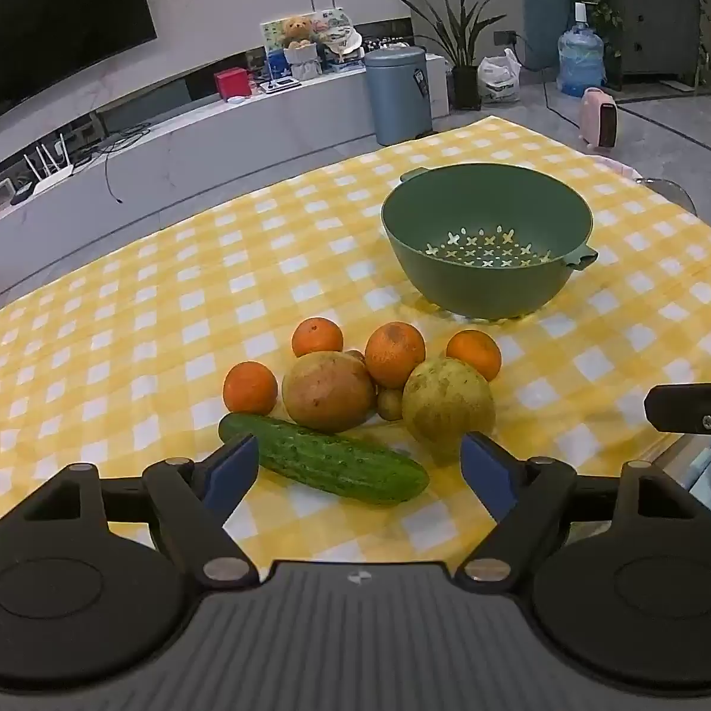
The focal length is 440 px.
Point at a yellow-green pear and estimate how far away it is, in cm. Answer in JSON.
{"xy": [448, 399], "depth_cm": 26.8}
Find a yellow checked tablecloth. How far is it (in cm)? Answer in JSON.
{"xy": [119, 318], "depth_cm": 48.6}
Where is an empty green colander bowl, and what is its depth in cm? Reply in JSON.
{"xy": [488, 223], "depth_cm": 47.5}
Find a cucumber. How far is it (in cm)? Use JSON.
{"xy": [333, 461], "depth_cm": 27.8}
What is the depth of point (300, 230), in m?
0.55
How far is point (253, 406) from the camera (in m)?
0.33
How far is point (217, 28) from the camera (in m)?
1.49
